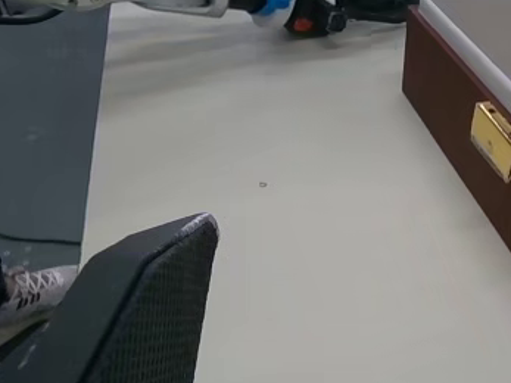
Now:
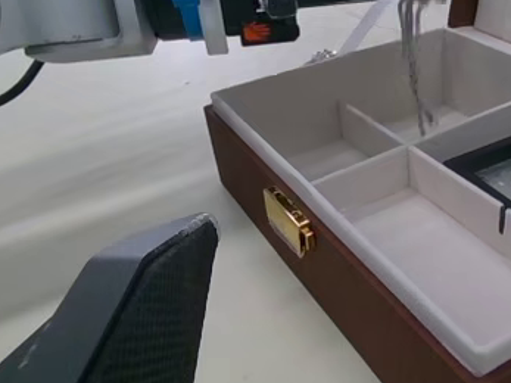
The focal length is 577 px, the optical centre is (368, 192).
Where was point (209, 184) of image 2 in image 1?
[390, 90]
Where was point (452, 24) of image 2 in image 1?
out of view
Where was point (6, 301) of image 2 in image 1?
[191, 157]
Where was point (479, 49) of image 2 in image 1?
out of view
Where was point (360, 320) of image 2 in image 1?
out of view
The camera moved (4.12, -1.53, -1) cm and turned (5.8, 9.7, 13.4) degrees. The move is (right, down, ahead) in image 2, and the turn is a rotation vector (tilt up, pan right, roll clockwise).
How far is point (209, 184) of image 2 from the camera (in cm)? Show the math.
Same point in image 1: (390, 90)
Lens distortion: small
With the camera's turn undone = (390, 90) rotated by (-5.8, -9.7, -13.4) degrees = (275, 157)
Disparity in x = 275 − 209 = 66 px
Pixels from centre = 275 − 368 = -93 px
Depth = (focal length × move right − pixels from centre × move ahead) ÷ disparity = (577 × 4.12 − (-93) × (-1)) ÷ 66 = (2377.24 − 93) ÷ 66 = 2284.24 ÷ 66 = 34.6 cm
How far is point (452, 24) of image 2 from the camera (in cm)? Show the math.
Same point in image 1: out of view, so can't triangulate
Depth by eye ≈ 38.3 cm
